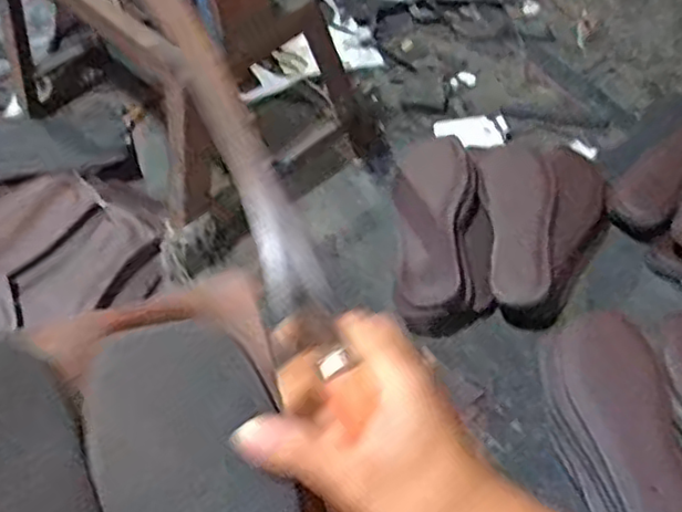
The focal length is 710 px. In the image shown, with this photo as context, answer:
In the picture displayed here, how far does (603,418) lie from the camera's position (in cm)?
65.2

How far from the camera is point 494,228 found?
2.728ft

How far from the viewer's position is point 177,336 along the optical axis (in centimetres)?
37.3

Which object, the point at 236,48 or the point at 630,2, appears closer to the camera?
the point at 236,48

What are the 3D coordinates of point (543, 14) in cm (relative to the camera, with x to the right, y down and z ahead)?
(35.0, -41.9, 122.9)

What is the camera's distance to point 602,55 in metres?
1.131

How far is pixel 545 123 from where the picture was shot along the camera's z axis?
1.054 m

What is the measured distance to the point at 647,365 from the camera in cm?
68.4

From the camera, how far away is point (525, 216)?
2.752ft

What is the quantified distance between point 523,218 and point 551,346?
0.183 metres

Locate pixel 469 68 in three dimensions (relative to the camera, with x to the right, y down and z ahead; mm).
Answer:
(208, -303, 1140)

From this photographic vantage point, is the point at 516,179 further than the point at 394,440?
Yes

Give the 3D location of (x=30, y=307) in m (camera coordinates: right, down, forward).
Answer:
(-0.345, 0.058, 0.790)

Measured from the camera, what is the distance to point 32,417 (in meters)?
0.327

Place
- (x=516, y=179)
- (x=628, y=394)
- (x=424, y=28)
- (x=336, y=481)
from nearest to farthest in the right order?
(x=336, y=481) → (x=628, y=394) → (x=516, y=179) → (x=424, y=28)

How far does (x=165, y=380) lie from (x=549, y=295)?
1.749ft

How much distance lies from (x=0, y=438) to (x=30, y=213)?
601 millimetres

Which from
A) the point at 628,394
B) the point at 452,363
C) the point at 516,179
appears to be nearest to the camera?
the point at 628,394

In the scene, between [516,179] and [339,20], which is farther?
[339,20]

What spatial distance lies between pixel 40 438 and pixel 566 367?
51.2cm

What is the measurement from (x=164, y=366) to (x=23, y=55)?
2.624 ft

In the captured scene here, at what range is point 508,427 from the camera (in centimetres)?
75.7

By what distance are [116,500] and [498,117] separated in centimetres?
82.5
